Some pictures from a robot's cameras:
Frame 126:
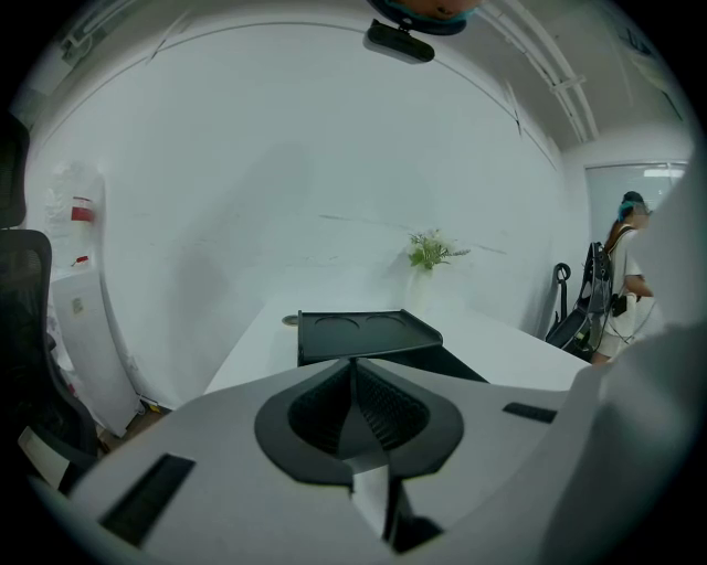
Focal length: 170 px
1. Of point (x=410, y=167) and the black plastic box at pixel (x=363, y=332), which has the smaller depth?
the black plastic box at pixel (x=363, y=332)
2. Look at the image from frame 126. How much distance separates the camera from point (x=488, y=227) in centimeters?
68.1 centimetres
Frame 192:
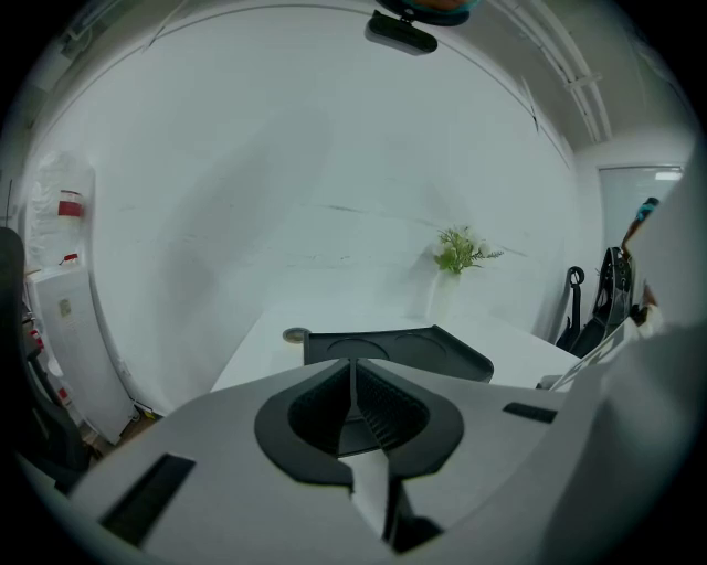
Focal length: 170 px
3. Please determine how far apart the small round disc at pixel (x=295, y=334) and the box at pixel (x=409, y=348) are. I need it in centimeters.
25.0 centimetres
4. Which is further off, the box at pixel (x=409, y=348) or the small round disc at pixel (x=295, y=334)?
the small round disc
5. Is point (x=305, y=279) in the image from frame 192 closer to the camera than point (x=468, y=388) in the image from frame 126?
no
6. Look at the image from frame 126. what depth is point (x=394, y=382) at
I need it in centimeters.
7.5 centimetres
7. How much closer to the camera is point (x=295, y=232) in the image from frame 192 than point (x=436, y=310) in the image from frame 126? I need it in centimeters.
26.2 centimetres
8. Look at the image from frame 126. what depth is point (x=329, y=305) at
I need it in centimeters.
57.2 centimetres
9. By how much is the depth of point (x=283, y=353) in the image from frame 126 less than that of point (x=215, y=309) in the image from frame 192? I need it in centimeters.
9.4 centimetres
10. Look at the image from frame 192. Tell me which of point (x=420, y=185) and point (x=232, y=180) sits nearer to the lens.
point (x=232, y=180)
